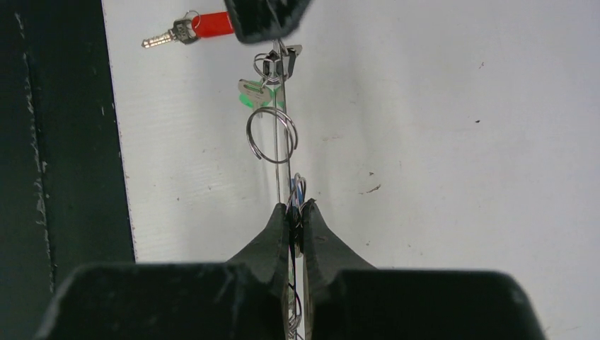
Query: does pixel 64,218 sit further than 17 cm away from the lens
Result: Yes.
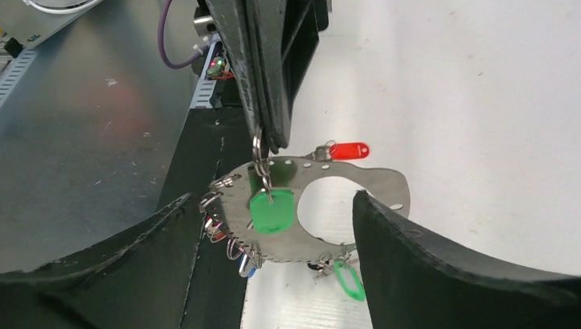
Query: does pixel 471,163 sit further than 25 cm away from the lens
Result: Yes.
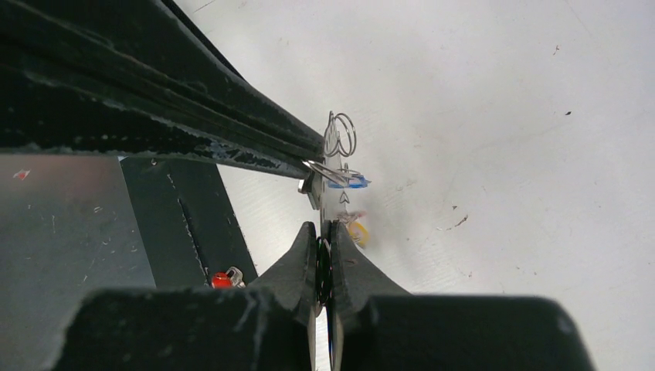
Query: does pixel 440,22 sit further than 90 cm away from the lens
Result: No.
